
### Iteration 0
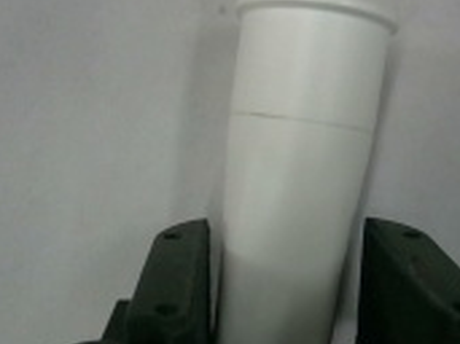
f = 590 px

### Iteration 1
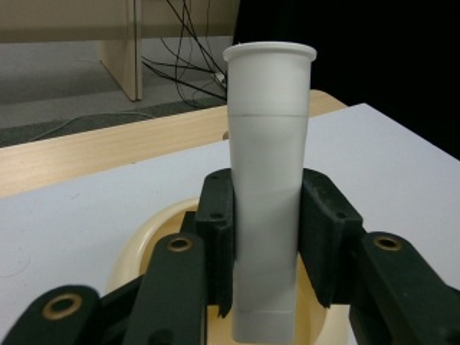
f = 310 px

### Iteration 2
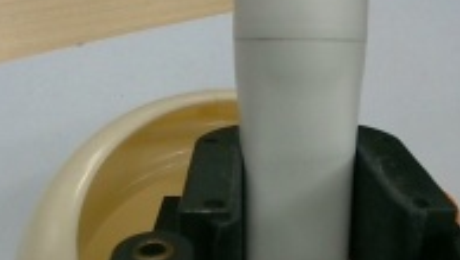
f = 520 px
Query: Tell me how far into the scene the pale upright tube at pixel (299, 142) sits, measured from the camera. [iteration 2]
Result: The camera is 8.3 cm from the pale upright tube at pixel (299, 142).
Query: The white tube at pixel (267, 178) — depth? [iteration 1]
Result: Around 8.5 cm.
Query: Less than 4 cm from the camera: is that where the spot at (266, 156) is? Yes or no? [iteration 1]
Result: No.
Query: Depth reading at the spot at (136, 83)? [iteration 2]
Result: About 27.9 cm from the camera.
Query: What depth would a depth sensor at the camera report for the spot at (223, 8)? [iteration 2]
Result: 38.4 cm, roughly.
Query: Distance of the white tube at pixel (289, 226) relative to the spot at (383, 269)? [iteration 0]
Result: Roughly 1.6 cm in a straight line.
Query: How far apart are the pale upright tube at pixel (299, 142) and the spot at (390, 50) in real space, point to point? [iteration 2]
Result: Close to 28.0 cm.
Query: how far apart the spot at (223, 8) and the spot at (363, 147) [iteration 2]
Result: That's roughly 31.1 cm.
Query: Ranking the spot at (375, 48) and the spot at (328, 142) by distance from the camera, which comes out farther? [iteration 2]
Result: Farther: the spot at (375, 48)
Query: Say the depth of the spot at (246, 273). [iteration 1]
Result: It's 9.1 cm away.
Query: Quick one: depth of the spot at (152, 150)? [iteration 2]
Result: About 14.5 cm.
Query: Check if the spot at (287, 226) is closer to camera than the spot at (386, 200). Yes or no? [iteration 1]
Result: Yes.
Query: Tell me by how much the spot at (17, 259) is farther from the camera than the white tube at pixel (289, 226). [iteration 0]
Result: Around 4.7 cm, I think.
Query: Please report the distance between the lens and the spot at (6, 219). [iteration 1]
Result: The spot at (6, 219) sits about 24.5 cm away.
